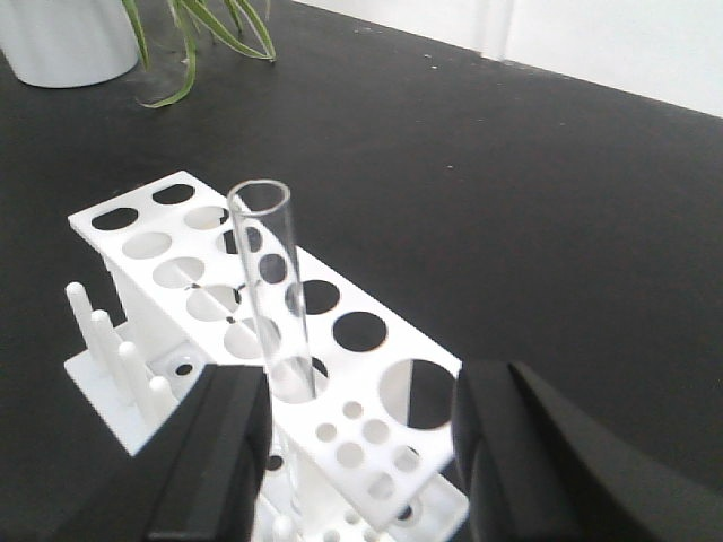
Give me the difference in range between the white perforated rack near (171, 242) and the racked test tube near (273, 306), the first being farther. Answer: 10.1 centimetres.
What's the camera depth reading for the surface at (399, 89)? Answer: 66.4 centimetres.
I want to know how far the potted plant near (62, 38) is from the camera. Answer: 61.3 centimetres.
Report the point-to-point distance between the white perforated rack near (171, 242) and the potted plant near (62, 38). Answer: 45.8 centimetres.
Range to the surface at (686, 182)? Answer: 51.6 centimetres.
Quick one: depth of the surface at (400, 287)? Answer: 40.1 centimetres.
